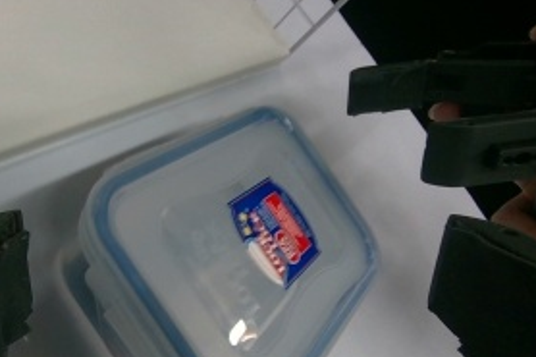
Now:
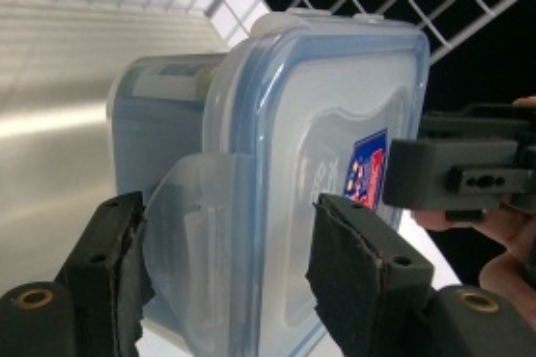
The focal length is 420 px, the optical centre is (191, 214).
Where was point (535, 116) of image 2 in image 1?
moved
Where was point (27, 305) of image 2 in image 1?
on the gripper
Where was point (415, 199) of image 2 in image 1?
moved
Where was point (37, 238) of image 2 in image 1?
out of view
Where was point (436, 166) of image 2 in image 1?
moved
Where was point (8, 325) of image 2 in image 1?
on the gripper
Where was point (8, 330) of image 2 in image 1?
on the gripper
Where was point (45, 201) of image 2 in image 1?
out of view
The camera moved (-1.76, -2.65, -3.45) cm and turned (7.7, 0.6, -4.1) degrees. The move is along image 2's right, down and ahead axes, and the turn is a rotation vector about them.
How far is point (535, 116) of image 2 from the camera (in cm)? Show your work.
Same point in image 1: it moved, so can't triangulate
Depth by eye ≈ 19.1 cm
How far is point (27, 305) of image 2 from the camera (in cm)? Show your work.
Same point in image 1: it moves with the camera, so can't triangulate
Depth by eye ≈ 6.7 cm
